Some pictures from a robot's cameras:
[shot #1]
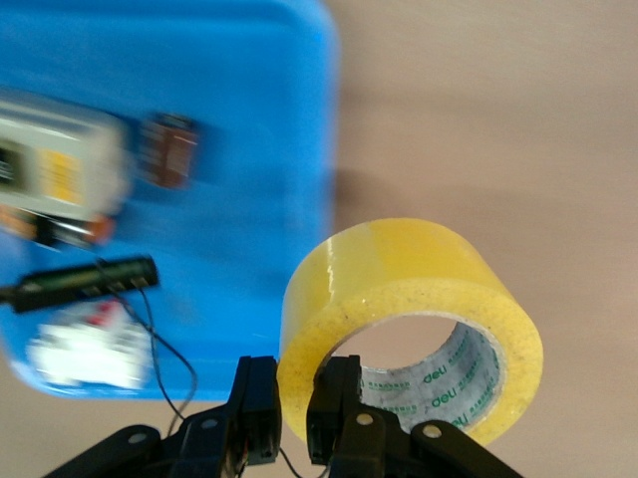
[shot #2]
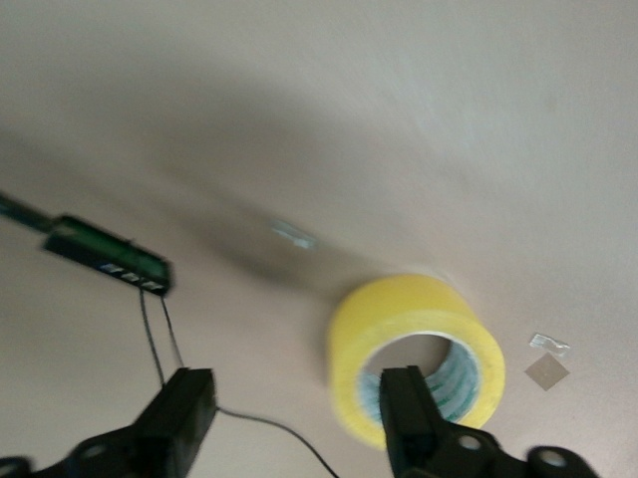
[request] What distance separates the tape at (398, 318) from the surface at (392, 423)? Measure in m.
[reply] 0.109 m
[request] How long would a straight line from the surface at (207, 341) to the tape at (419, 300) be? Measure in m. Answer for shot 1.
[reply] 0.286 m
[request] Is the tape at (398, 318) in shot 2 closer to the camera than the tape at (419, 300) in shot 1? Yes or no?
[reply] no
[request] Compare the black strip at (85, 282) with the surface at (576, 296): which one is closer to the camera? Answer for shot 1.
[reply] the black strip at (85, 282)
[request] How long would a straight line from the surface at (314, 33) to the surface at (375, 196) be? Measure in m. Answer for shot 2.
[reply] 0.099 m
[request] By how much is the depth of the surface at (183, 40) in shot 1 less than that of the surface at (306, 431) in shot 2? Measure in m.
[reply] 0.080 m
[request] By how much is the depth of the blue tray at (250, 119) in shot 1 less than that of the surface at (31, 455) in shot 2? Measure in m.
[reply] 0.058 m
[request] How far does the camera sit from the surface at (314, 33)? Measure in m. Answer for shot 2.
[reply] 0.210 m
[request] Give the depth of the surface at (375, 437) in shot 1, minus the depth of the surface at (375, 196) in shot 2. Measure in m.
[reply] -0.150 m
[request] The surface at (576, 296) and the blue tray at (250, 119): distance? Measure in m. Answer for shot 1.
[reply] 0.308 m
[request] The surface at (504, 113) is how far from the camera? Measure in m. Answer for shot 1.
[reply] 0.255 m
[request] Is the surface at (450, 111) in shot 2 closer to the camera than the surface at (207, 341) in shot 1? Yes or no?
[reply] yes
